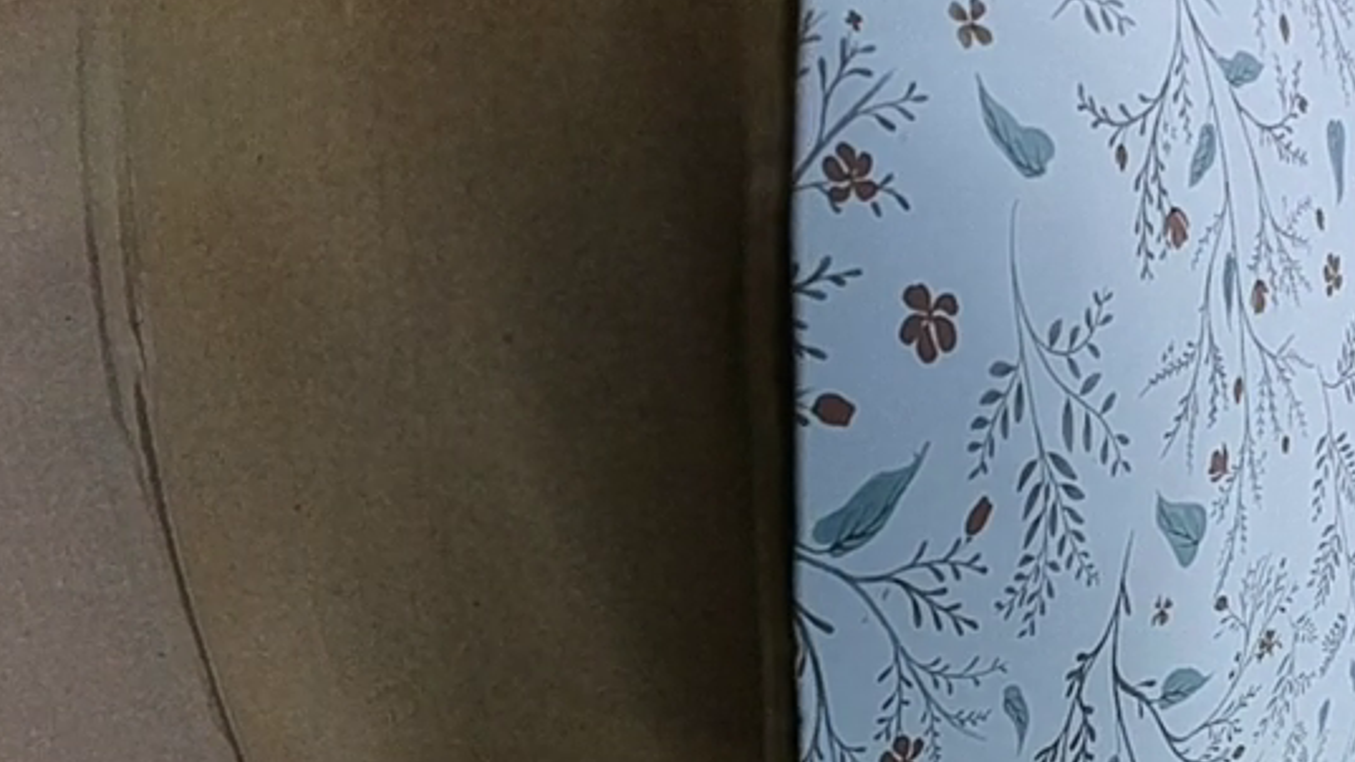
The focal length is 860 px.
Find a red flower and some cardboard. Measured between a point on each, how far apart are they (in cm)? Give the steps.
Red flower: pixel (927, 326), depth ≈ 17.9 cm
Cardboard: pixel (377, 478), depth ≈ 11.7 cm
Difference in the image plane ≈ 9.6 cm
Depth difference = 17.9 - 11.7 = 6.2 cm
Distance = √(difference in the image plane² + depth difference²) = √(9.6² + 6.2²) = 11.4 cm
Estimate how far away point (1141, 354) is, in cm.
21.6
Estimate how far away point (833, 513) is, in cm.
17.5
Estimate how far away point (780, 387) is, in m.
0.159
